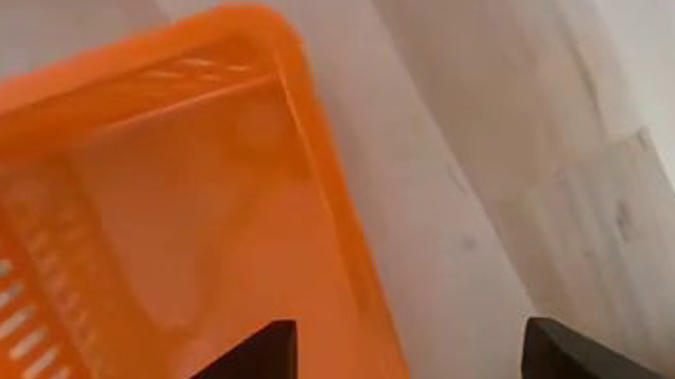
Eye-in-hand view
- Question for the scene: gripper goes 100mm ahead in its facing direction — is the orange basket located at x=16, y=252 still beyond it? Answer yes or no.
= No
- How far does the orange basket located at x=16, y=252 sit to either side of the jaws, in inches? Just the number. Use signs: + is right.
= -3.9
